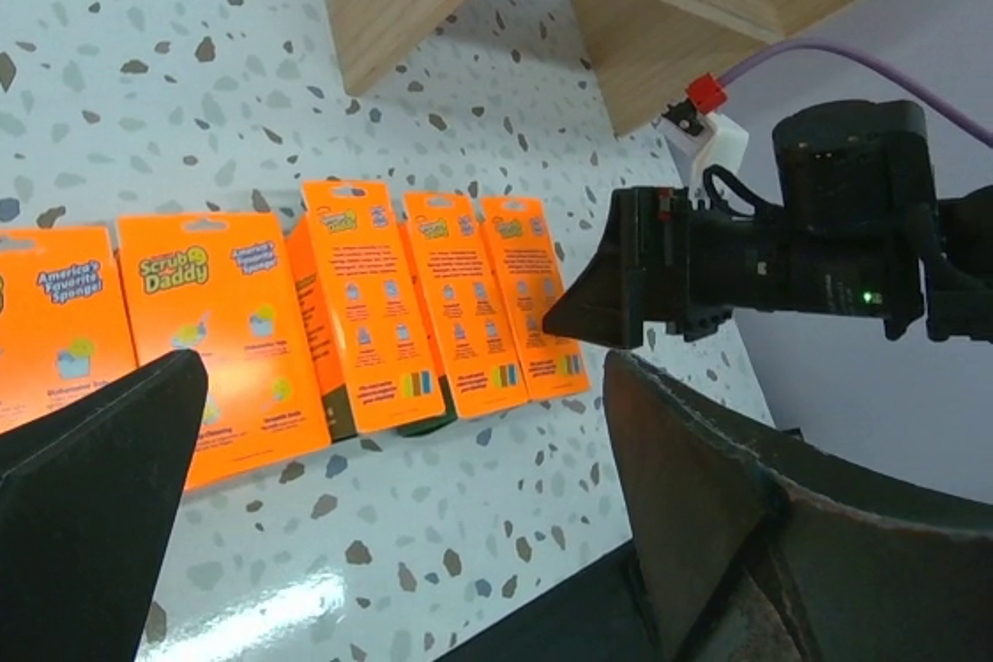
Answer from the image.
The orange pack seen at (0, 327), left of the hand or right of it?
left
